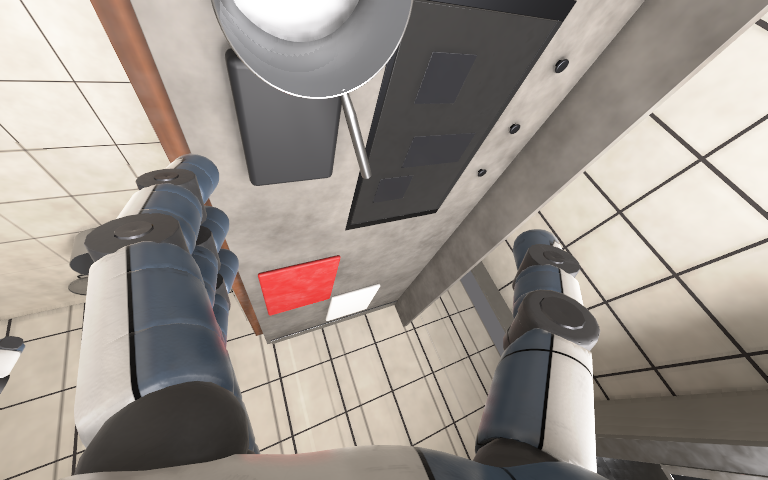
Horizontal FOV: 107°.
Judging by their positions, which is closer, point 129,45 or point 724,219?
point 129,45

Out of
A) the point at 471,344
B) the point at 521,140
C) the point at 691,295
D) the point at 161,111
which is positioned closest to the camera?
the point at 161,111

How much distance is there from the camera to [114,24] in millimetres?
444

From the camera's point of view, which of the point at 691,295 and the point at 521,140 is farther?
the point at 691,295

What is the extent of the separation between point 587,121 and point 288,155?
862 mm

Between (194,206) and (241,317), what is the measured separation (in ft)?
9.50

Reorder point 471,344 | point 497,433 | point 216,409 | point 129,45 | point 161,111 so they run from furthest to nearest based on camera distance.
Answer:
point 471,344 > point 161,111 > point 129,45 > point 497,433 > point 216,409

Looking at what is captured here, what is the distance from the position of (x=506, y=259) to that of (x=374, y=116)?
7.730ft

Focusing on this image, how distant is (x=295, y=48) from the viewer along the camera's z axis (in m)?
0.48

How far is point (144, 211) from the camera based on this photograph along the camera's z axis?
74 mm

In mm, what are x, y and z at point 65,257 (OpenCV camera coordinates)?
(-2098, 115, 1898)

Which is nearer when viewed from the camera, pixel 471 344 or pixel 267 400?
pixel 267 400

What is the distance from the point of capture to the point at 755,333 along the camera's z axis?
137.1 cm

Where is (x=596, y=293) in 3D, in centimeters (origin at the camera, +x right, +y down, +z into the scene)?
(147.7, 37.2, 200.3)

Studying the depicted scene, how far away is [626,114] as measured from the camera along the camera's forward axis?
2.525ft

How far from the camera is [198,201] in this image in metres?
0.09

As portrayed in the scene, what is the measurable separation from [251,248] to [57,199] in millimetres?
1437

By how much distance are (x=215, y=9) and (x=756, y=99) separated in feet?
6.68

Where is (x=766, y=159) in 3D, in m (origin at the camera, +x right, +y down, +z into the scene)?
(1.651, -0.347, 1.244)

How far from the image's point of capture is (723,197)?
137.8 cm

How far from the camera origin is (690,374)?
5.326 feet

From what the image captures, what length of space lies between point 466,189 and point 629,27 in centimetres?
63.0

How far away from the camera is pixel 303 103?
1.788 feet
